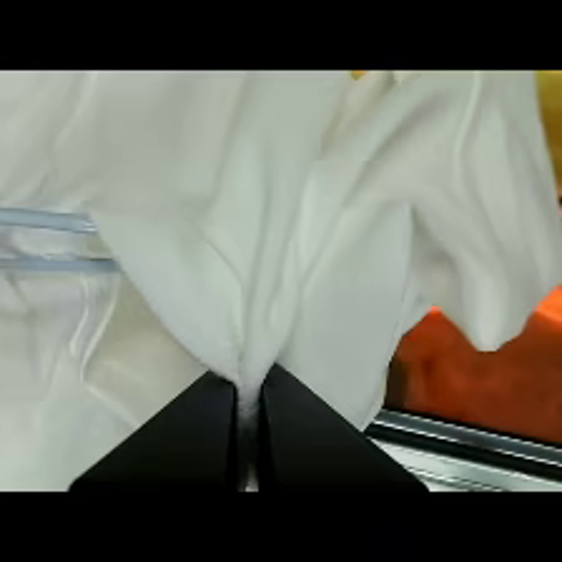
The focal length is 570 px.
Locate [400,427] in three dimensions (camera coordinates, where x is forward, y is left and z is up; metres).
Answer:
(0.464, -0.126, -0.095)

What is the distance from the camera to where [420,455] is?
18.08 inches

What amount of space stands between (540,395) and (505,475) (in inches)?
2.66

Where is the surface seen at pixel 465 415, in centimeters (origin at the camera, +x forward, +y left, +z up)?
(45.5, -17.5, -8.3)

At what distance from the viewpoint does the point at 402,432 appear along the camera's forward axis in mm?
464

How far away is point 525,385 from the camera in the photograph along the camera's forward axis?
1.448 ft

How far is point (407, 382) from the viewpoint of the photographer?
0.464m

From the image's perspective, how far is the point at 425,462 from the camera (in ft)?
1.503

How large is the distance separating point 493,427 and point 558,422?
0.151 feet

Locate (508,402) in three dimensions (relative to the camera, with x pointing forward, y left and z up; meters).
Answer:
(0.447, -0.205, -0.072)

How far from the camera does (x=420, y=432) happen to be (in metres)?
0.459

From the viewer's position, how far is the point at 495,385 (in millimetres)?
448

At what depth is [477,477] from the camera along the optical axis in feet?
1.475

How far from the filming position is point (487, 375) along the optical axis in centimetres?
44.8
